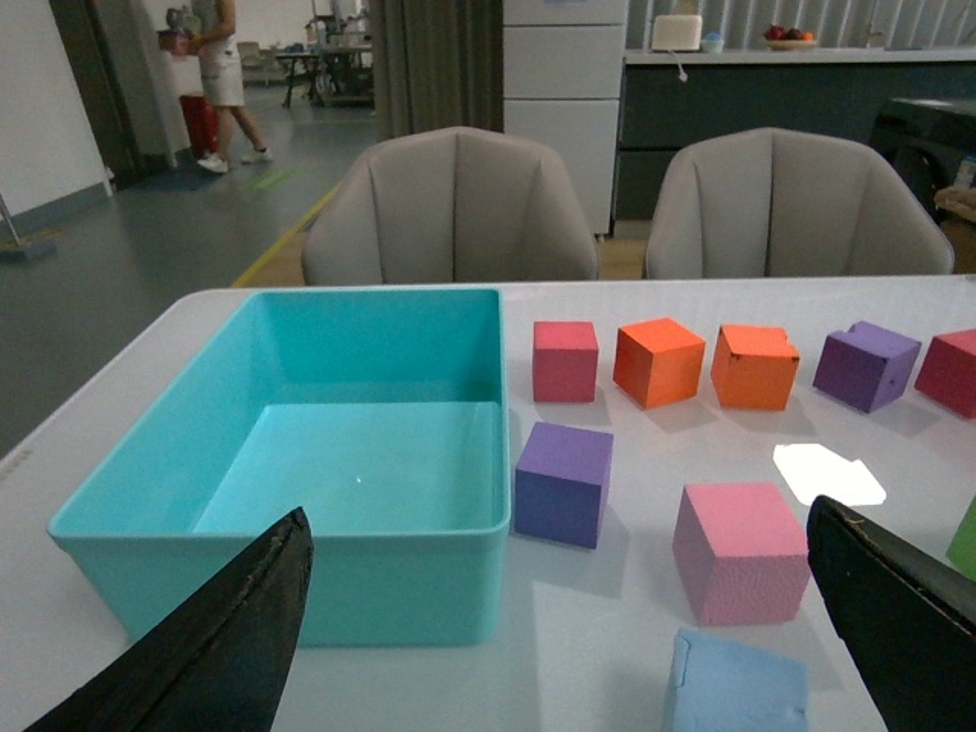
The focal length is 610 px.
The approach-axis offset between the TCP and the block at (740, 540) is 17 centimeters.
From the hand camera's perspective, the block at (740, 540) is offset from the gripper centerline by 19 centimeters down.
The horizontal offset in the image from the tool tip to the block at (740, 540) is 14 centimeters to the right.
